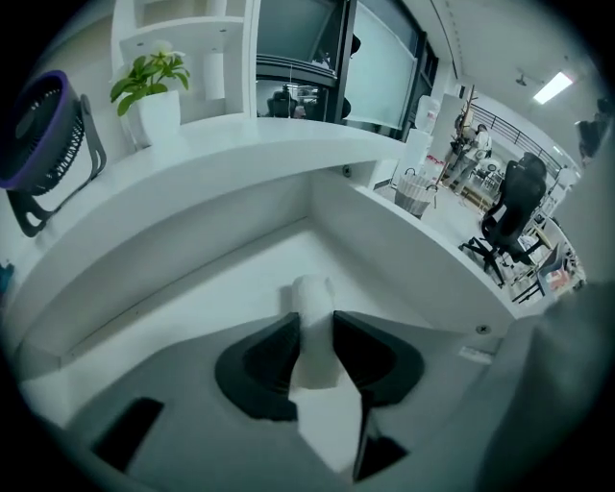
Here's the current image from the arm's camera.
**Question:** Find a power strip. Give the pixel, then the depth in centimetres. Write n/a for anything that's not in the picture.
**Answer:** n/a

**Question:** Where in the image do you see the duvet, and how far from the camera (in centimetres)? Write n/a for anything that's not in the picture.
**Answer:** n/a

**Question:** Give the pixel coordinates of the open drawer. Write n/a for anything that's not in the picture.
**Answer:** [226, 283]

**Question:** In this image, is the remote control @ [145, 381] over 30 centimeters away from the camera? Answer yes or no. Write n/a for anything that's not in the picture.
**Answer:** n/a

